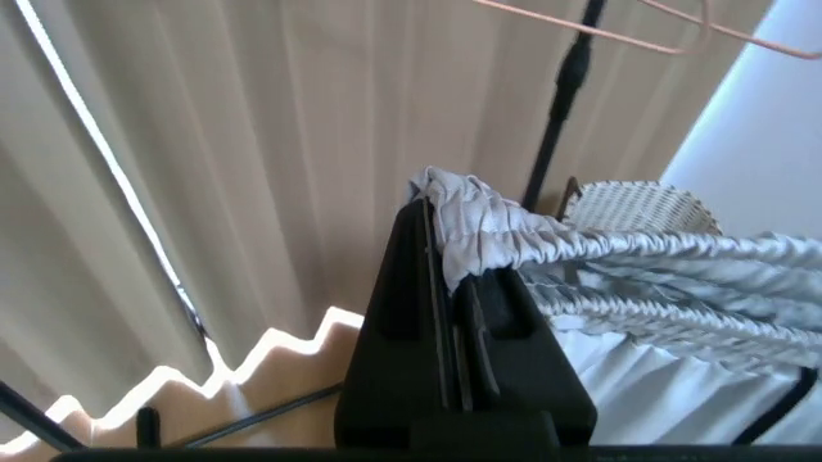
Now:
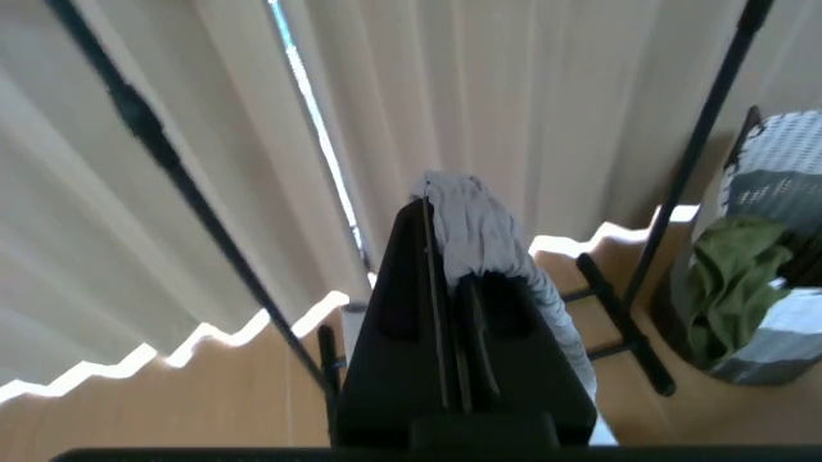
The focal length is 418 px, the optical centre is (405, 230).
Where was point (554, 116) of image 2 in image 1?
[400, 176]
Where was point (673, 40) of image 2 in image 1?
[504, 112]
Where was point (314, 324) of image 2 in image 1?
[134, 408]
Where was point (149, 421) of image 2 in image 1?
out of view
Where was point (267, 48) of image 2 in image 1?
[36, 86]
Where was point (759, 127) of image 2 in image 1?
[577, 194]
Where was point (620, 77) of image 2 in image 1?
[461, 142]
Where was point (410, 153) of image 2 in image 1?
[244, 212]
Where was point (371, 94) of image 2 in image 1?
[191, 147]
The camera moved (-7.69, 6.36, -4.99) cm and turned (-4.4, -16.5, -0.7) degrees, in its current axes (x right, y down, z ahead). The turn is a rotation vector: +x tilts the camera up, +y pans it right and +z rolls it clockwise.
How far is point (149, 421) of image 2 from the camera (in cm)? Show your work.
Same point in image 1: out of view, so can't triangulate
Estimated depth ≈ 105.0 cm
